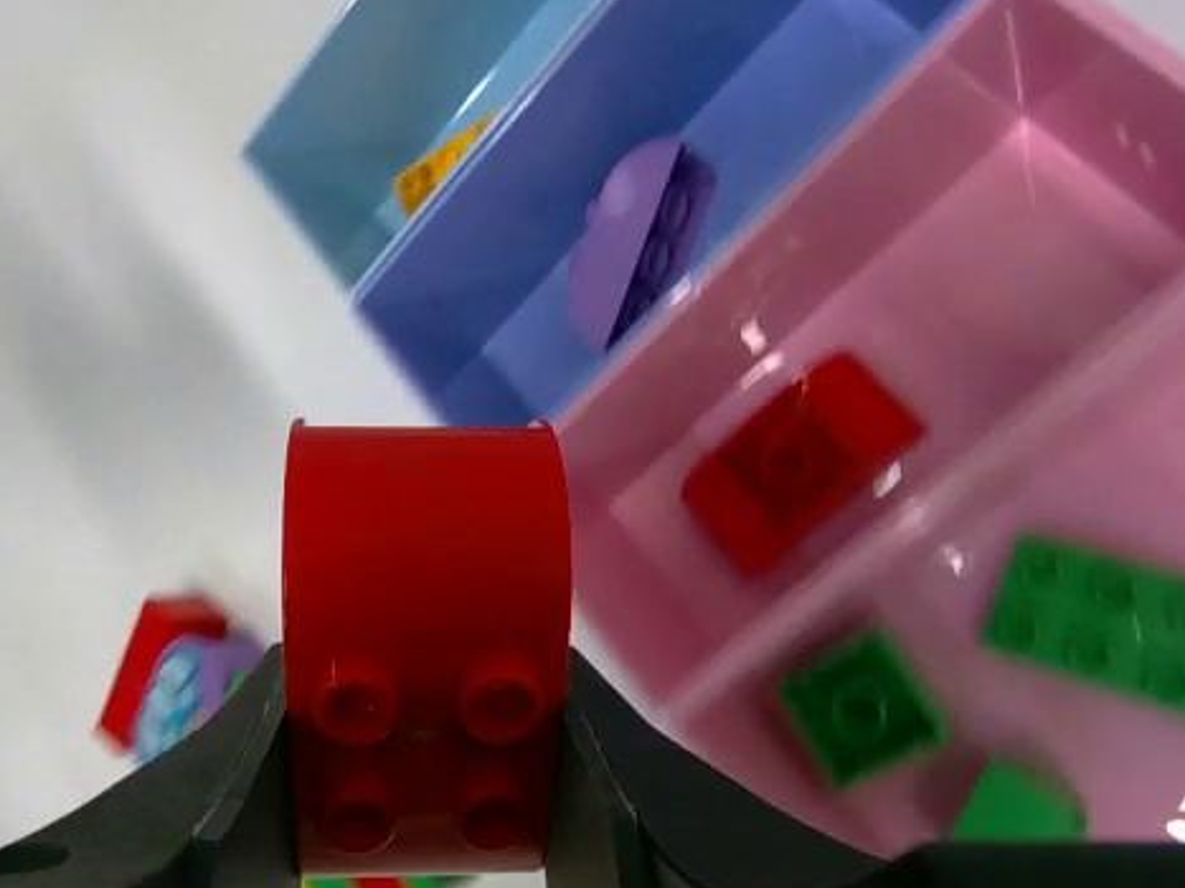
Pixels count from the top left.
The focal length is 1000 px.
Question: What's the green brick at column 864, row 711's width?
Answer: Somewhere near 3.3 cm.

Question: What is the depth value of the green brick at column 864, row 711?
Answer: Roughly 25.9 cm.

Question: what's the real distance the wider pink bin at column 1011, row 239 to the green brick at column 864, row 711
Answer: About 13.1 cm, straight-line.

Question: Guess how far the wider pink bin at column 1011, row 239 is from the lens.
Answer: About 26.3 cm.

